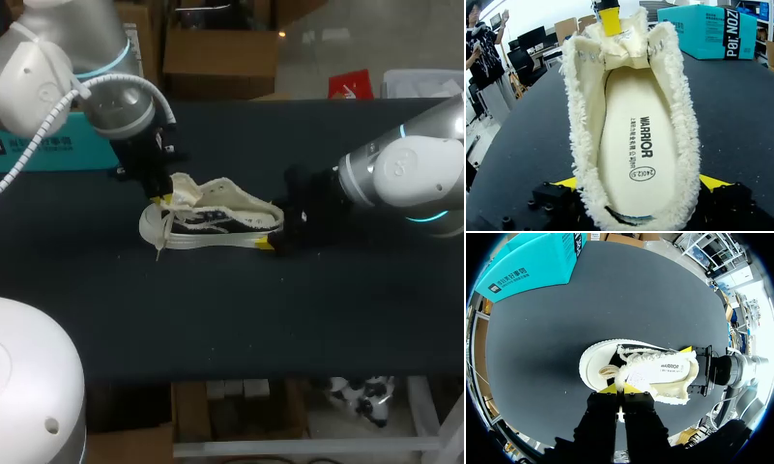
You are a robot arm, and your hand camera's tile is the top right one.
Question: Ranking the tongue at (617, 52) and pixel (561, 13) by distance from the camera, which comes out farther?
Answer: Pixel (561, 13)

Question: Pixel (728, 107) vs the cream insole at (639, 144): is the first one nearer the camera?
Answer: No

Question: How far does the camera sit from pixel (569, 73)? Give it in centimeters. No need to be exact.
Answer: 9 centimeters

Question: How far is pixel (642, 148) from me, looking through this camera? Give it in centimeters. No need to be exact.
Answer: 11 centimeters

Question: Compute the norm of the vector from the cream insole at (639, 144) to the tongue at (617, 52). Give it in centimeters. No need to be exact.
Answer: 10 centimeters

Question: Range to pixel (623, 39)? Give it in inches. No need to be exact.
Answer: 6 inches

